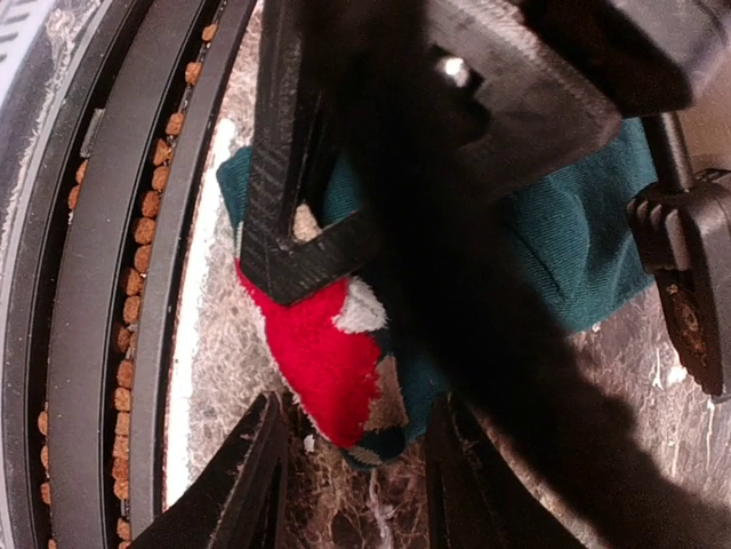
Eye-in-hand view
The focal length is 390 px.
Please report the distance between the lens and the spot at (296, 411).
Approximately 10.3 centimetres.
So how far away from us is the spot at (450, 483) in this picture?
The camera is 6.3 centimetres from the spot at (450, 483).
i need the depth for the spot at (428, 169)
Somewhere near 6.4 centimetres.
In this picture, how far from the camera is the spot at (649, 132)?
Roughly 6.2 centimetres.
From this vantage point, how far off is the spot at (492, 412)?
Somewhere near 11.2 centimetres.
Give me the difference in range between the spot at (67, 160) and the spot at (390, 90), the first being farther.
3.8 centimetres farther.
